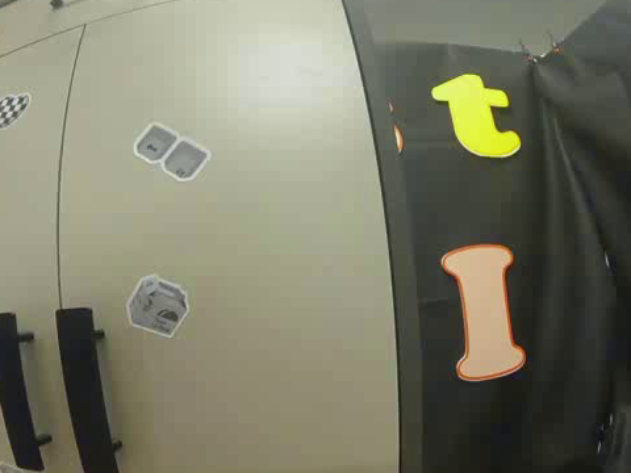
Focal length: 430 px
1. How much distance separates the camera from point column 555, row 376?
0.863 metres
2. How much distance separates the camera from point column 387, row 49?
1.233 metres
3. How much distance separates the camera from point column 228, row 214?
0.295 metres
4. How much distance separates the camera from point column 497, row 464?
0.867 metres
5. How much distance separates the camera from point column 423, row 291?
1.022 metres
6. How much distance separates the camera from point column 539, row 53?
0.887 metres
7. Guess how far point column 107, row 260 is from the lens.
0.290 metres
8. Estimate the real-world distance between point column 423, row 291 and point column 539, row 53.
0.784 metres
